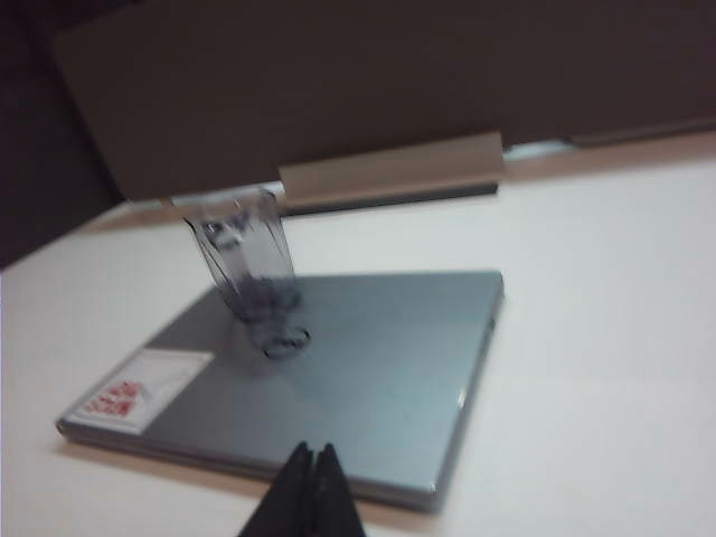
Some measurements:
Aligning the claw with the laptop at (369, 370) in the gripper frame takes 0.8 cm to the right and 17.5 cm down.
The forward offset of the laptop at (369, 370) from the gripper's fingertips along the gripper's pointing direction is 21.2 cm.
